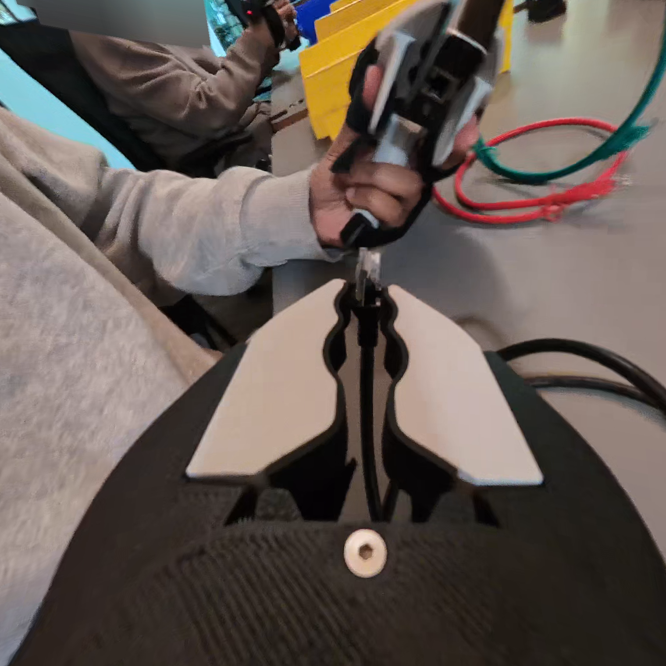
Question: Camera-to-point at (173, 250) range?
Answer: 350 millimeters.

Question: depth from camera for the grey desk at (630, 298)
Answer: 191 millimeters.

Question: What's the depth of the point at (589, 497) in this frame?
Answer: 60 millimeters.

